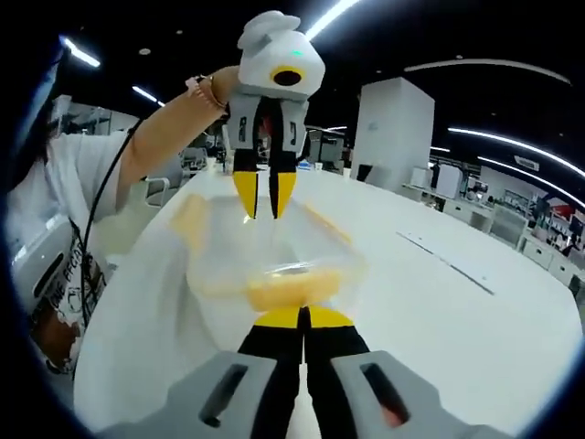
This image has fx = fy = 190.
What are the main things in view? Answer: Two grippers, a clear container with yellow latches, a white table, a person's arm, a white pillar, ceiling lights
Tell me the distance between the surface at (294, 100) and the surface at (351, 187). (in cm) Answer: 97.7
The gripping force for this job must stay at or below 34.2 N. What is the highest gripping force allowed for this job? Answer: The highest gripping force allowed is 34.2 N.
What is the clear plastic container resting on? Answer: The clear plastic container is resting on the white table.
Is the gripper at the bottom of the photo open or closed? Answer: The gripper at the bottom is closed, with its yellow tips together.
